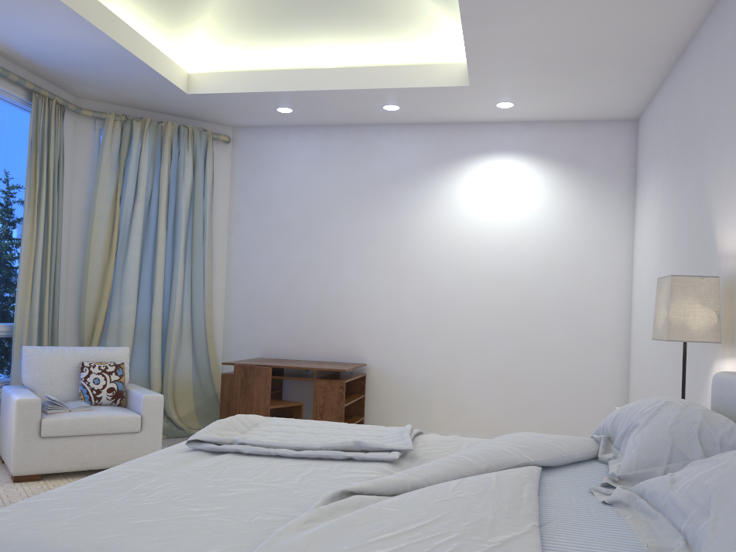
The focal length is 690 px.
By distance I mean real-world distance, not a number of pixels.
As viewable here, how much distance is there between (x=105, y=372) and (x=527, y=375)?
2.98m

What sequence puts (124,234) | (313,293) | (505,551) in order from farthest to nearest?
(313,293)
(124,234)
(505,551)

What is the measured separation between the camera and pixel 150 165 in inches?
207

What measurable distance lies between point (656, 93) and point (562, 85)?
0.62 m

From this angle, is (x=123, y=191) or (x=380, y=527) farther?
(x=123, y=191)

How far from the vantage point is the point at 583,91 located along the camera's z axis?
4579 mm

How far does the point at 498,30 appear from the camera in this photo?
369 cm

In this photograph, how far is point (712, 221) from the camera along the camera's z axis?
3.17 metres

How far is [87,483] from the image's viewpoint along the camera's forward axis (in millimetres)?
1662

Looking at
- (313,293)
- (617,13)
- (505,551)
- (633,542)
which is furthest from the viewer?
(313,293)

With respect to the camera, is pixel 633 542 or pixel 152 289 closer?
pixel 633 542

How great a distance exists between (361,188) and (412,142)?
53cm

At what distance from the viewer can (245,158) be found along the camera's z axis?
571 cm

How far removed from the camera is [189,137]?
17.8ft

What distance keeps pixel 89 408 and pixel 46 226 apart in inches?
58.4

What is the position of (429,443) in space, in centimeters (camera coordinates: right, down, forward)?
(21, 57, 233)

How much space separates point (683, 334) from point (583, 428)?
8.01 feet

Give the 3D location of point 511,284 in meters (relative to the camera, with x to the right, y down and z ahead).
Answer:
(1.09, 0.07, 5.22)

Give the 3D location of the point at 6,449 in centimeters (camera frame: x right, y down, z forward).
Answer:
(-202, 97, 376)

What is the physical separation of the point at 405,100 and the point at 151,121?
1.97 m

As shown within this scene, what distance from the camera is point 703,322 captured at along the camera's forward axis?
2.79 metres

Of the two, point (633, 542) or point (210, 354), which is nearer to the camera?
point (633, 542)

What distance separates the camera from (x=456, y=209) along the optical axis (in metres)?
5.34
